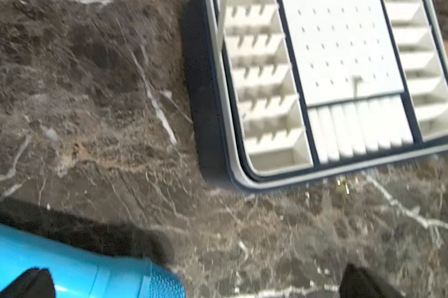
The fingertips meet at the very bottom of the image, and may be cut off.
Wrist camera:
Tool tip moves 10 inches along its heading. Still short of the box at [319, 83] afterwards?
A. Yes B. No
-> B. No
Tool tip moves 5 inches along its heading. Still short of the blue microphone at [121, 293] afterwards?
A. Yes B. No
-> B. No
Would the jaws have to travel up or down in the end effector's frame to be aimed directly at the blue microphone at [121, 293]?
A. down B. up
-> A. down
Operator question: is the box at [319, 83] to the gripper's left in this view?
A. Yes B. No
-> B. No
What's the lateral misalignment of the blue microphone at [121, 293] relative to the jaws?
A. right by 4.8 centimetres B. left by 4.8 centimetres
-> B. left by 4.8 centimetres
